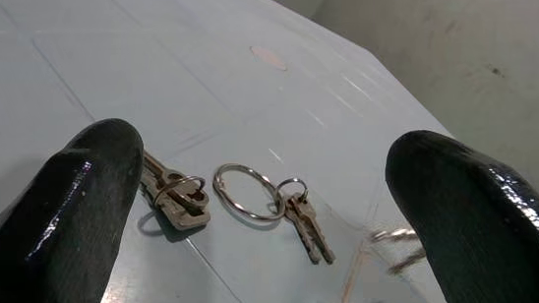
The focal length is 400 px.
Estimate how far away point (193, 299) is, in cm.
14.4
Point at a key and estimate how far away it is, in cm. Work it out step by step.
Position in the image: (299, 210)
Edge pixels: (290, 196), (328, 263)
Size in pixels = √((328 - 290)² + (263 - 196)²) = 77 px
Actual size ≈ 4.0 cm
Depth = focal length · actual size / size in pixels = 400 · 4.0 / 77 = 20.8 cm
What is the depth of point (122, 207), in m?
0.087
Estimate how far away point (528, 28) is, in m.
0.926
